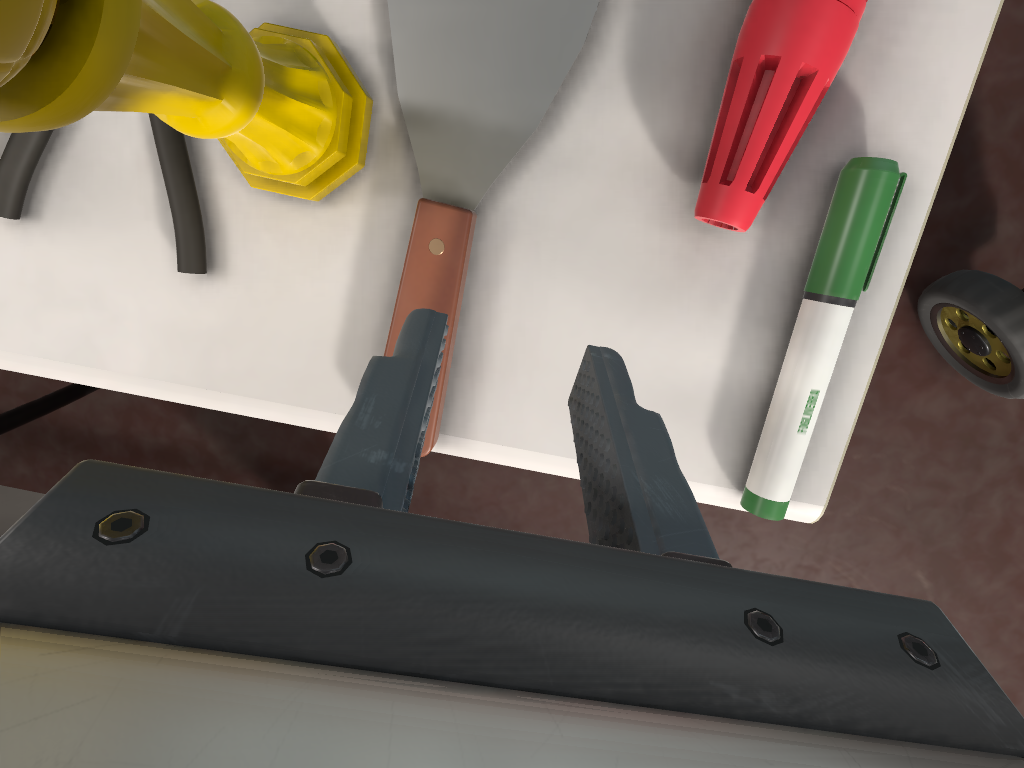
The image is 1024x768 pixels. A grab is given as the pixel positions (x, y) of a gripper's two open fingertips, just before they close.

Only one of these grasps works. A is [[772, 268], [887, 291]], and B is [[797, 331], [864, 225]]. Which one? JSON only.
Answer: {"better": "A", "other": "too_narrow"}

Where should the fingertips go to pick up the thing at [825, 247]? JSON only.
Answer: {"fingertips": [[754, 339], [854, 357]]}

